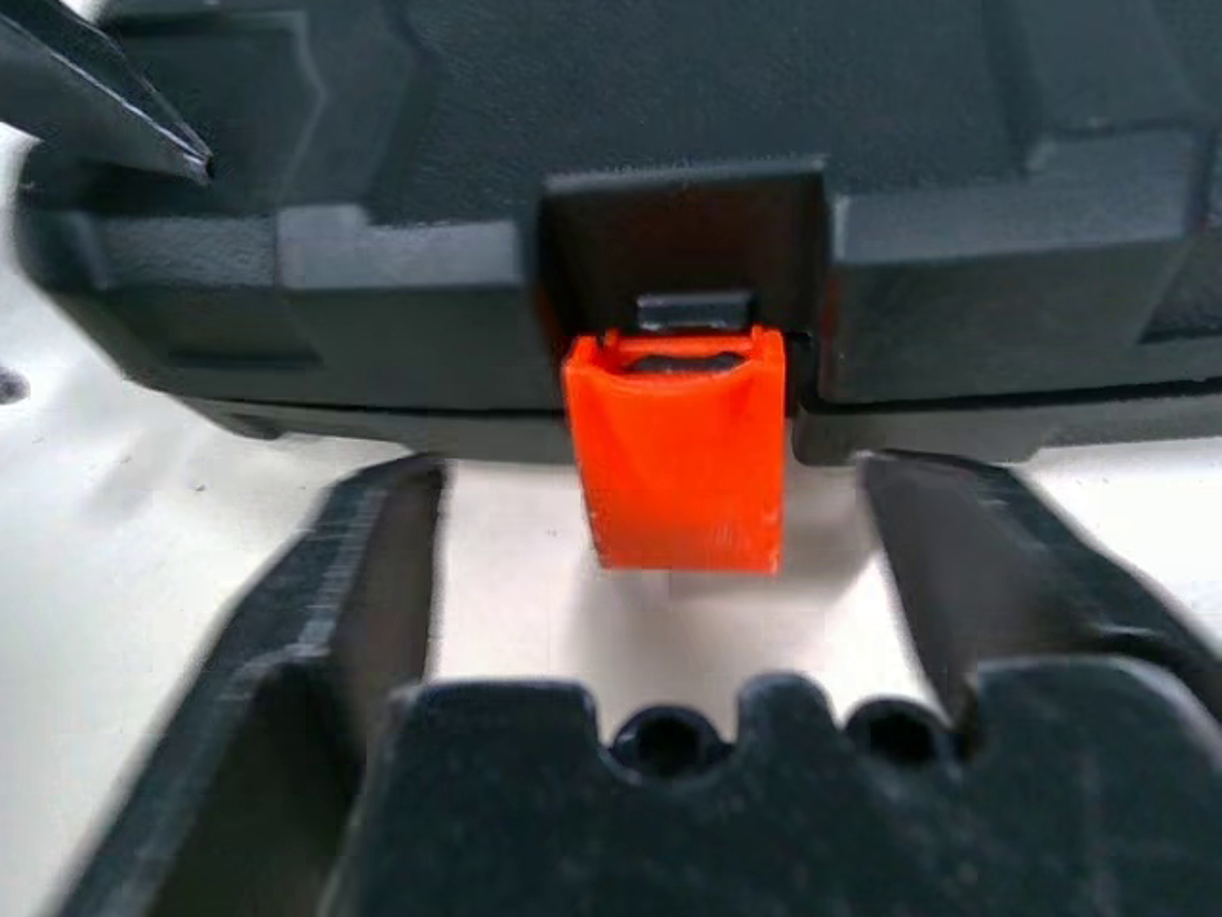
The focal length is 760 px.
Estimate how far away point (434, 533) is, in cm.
11.4
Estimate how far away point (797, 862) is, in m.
0.049
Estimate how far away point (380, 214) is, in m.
0.102
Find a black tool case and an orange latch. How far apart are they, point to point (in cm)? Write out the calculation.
Black tool case: pixel (961, 195), depth ≈ 8.6 cm
Orange latch: pixel (676, 419), depth ≈ 9.3 cm
Offset in the image plane ≈ 4.1 cm
Depth offset = 9.3 - 8.6 = 0.7 cm
Total distance = √(offset in the image plane² + depth offset²) = √(4.1² + 0.7²) = 4.2 cm
